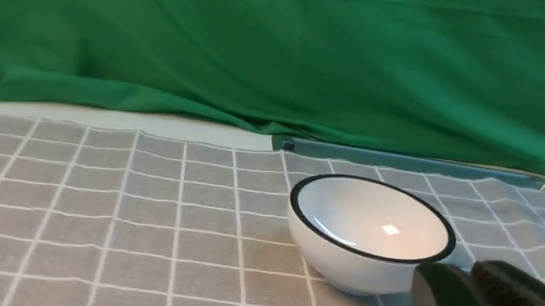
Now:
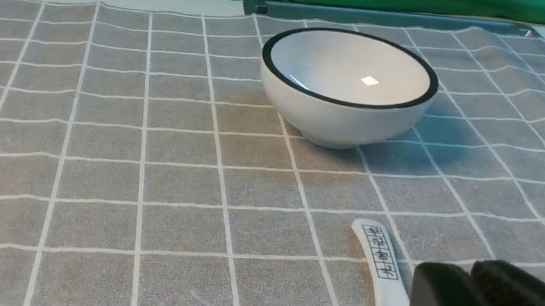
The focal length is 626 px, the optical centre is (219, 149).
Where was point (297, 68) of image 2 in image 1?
[322, 211]
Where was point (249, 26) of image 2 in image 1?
[277, 161]
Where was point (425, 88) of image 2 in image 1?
[444, 244]
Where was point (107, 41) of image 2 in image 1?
[144, 168]
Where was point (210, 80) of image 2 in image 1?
[238, 214]
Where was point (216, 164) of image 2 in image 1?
[239, 302]
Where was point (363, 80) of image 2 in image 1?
[384, 228]
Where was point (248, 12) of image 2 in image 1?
[276, 147]
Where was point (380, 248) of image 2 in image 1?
out of view
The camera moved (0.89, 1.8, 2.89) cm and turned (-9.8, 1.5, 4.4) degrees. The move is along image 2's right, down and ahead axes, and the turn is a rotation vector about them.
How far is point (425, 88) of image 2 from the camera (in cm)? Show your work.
Match in image 1: (444, 244)
Lens distortion: small
With the camera's turn undone = (444, 244) rotated by (9.8, -1.5, -4.4) degrees = (426, 119)
Disparity in y = 119 - 88 = 31 px
Pixels from centre = 119 - 149 = -30 px
Depth = (focal length × move down - pixels from centre × move ahead) / disparity = (626 × 1.8 - (-30) × 2.89) / 31 = (1126.8 - (-86.7)) / 31 = 1213.5 / 31 = 39.1 cm
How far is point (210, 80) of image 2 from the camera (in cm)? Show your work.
Match in image 1: (238, 214)
Lens distortion: small
With the camera's turn undone = (238, 214) rotated by (9.8, -1.5, -4.4) degrees = (222, 106)
Disparity in y = 106 - 80 = 26 px
Pixels from centre = 106 - 149 = -43 px
Depth = (focal length × move down - pixels from centre × move ahead) / disparity = (626 × 1.8 - (-43) × 2.89) / 26 = (1126.8 - (-124.27)) / 26 = 1251.07 / 26 = 48.1 cm
